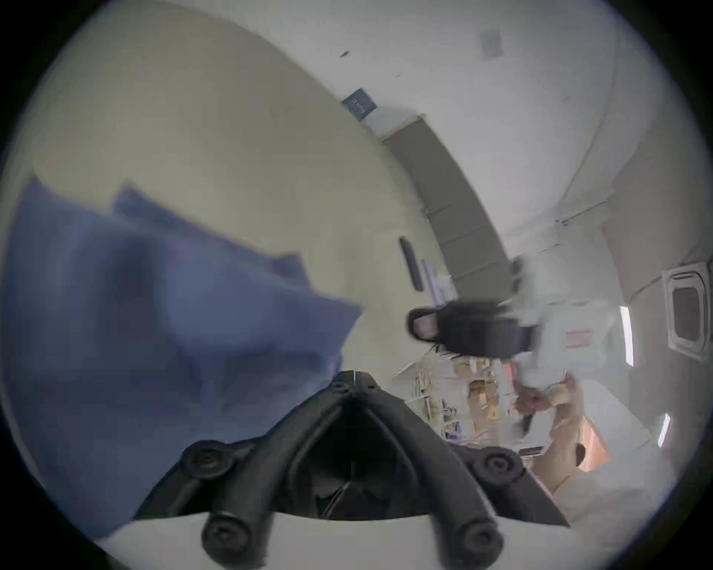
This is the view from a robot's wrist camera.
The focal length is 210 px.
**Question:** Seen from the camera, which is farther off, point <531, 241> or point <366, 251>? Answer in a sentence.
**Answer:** In terms of distance to the camera, between point <531, 241> and point <366, 251> the larger belongs to point <531, 241>.

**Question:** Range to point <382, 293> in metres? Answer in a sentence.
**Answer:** The range from the camera to point <382, 293> is 0.357 m.

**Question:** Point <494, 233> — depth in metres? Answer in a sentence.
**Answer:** The distance between the lens and point <494, 233> is 0.778 m.

